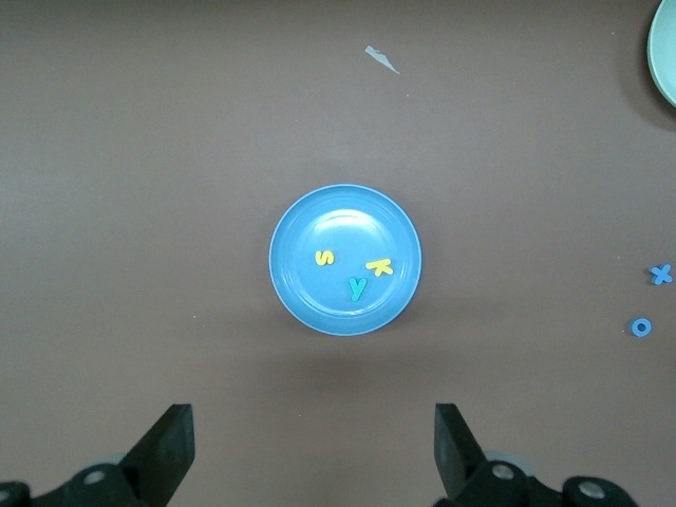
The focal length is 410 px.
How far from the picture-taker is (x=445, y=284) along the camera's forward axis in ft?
1.814

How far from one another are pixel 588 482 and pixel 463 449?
0.103 feet

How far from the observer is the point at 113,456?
22.94 inches

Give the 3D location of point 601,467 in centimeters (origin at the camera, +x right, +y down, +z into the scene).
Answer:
(36.1, 29.1, 56.3)

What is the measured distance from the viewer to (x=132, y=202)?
560mm

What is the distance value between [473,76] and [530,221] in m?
0.203

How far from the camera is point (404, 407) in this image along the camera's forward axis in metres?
0.568

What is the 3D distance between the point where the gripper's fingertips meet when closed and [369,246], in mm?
393

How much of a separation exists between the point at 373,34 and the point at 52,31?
0.429 meters

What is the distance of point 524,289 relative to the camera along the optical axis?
21.61 inches

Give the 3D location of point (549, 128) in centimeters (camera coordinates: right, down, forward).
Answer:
(27.2, -16.9, 53.0)

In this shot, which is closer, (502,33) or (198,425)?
(502,33)

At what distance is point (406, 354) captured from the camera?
56.2 cm

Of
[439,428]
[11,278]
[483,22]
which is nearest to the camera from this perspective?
[439,428]

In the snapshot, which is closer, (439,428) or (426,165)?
(439,428)

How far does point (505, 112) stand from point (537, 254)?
7.52 inches

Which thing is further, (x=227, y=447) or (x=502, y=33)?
(x=227, y=447)

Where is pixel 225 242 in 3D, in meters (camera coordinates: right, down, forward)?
(-0.158, -0.022, 0.559)

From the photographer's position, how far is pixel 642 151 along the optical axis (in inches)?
20.80

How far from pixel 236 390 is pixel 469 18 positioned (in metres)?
0.588

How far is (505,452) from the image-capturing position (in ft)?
1.861

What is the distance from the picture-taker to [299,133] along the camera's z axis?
1.782 feet

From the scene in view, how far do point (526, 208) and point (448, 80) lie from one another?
197 millimetres

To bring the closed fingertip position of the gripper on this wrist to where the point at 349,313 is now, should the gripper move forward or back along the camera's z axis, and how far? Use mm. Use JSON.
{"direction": "forward", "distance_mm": 386}

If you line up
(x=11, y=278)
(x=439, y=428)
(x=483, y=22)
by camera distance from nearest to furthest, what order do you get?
(x=439, y=428) → (x=483, y=22) → (x=11, y=278)

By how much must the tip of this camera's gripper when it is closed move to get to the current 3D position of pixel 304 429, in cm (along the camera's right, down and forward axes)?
(-4.1, 17.9, 41.2)

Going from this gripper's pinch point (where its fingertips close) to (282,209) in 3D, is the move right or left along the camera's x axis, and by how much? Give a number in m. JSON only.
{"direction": "left", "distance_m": 0.069}
